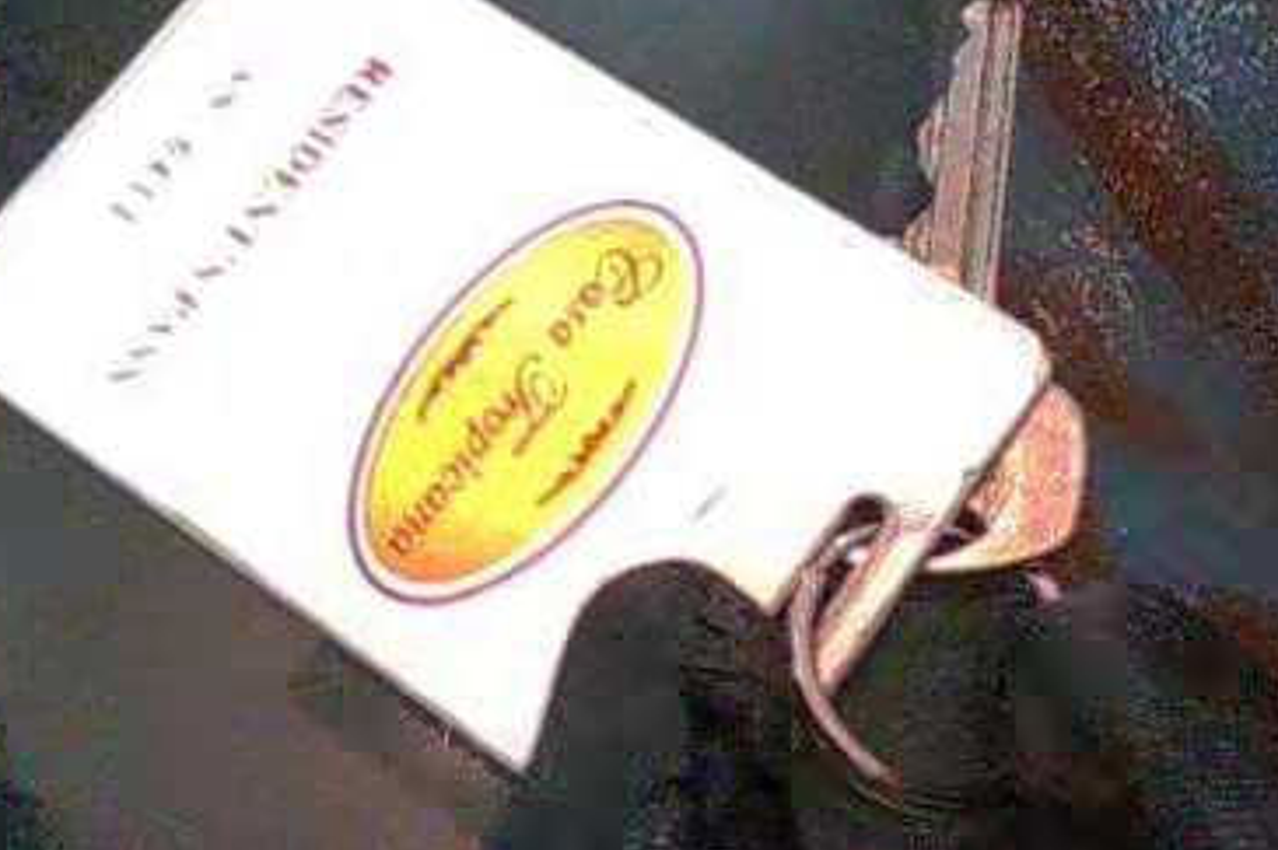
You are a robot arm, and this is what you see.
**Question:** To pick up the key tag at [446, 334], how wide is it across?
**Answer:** around 2 in

